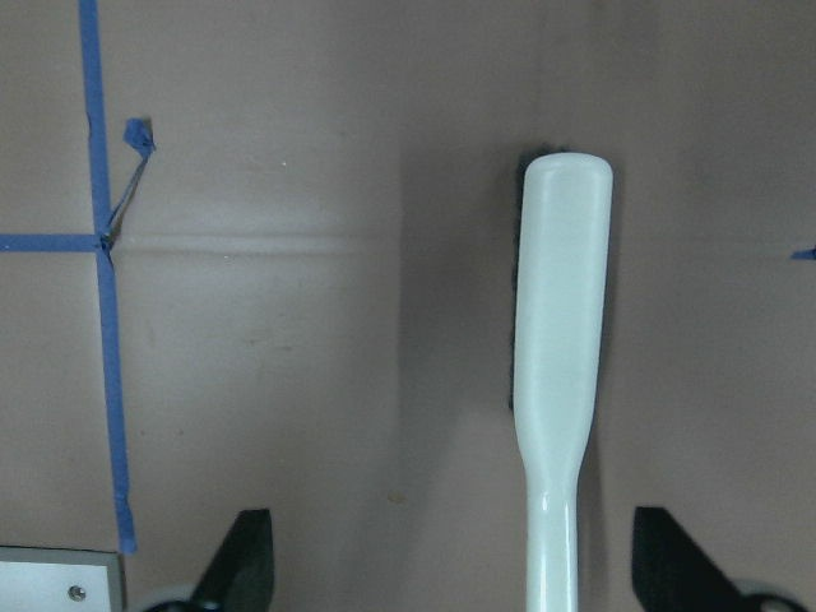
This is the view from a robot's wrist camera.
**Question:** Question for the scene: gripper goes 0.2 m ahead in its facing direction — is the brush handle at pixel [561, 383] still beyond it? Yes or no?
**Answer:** no

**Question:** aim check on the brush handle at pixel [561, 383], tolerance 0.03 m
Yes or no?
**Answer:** no

